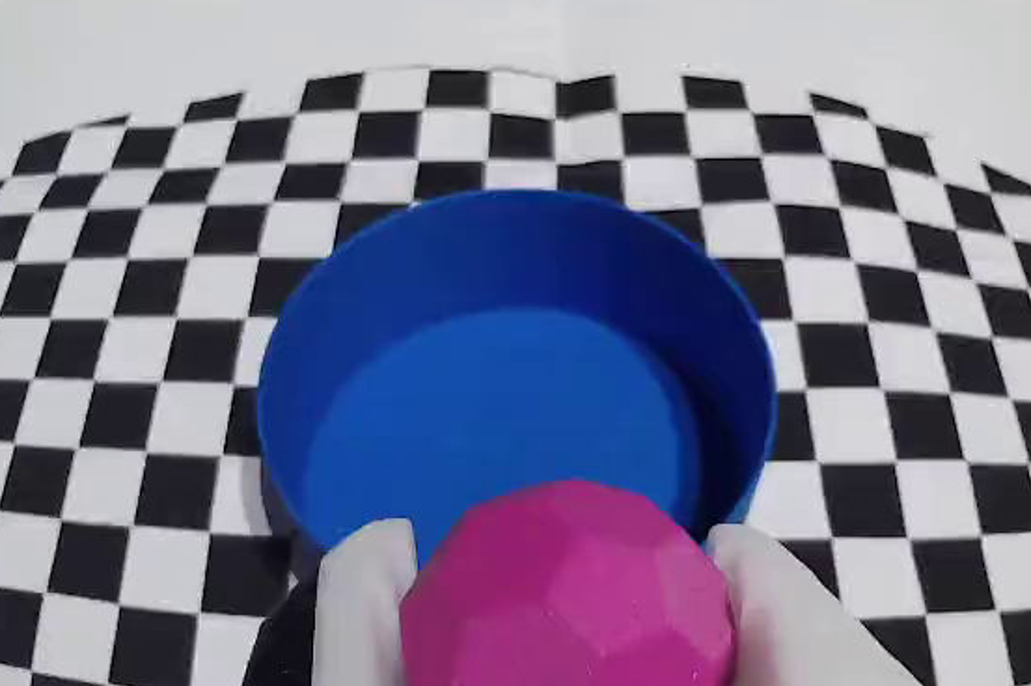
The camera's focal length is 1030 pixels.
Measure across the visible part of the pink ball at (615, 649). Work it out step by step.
True size ~ 3.5 cm
Opposite edges: (402, 607), (731, 673)
Apparent size = sqrt((731 - 402)**2 + (673 - 607)**2) = 336 px
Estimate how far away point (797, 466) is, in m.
0.23
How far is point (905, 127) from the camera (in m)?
0.32
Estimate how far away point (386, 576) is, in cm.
10.8
